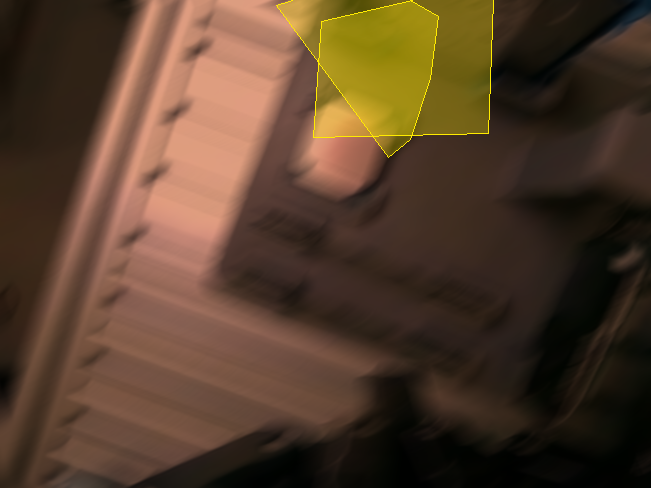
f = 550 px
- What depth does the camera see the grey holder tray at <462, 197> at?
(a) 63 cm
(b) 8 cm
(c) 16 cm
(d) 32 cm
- (d) 32 cm
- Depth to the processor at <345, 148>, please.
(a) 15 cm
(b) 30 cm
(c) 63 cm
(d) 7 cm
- (b) 30 cm
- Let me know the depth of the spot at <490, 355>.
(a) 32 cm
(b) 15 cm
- (a) 32 cm
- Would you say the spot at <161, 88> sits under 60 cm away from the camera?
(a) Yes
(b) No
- (a) Yes
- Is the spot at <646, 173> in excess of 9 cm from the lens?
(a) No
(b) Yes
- (b) Yes
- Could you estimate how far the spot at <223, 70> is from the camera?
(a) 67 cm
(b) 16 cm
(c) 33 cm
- (c) 33 cm
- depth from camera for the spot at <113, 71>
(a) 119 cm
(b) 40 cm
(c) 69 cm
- (a) 119 cm
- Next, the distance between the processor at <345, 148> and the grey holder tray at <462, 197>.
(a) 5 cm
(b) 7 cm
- (b) 7 cm
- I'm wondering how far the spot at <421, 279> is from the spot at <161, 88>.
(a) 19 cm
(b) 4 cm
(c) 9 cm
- (a) 19 cm
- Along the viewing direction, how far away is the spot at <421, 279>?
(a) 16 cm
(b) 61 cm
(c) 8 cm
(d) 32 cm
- (d) 32 cm
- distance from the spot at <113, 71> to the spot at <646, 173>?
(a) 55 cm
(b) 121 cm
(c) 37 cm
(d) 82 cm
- (b) 121 cm
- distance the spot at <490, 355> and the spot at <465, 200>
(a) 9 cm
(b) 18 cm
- (a) 9 cm
